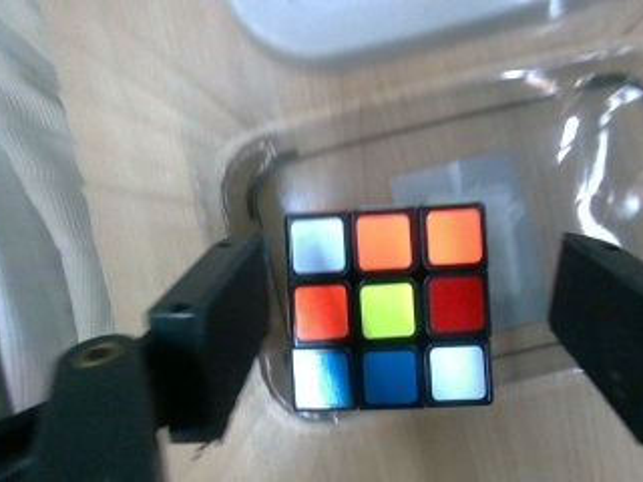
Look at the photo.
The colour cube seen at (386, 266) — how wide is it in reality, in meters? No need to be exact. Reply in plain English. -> The width of the colour cube seen at (386, 266) is 0.05 meters.
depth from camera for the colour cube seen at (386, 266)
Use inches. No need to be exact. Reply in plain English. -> The camera sees the colour cube seen at (386, 266) at a depth of 5 inches.
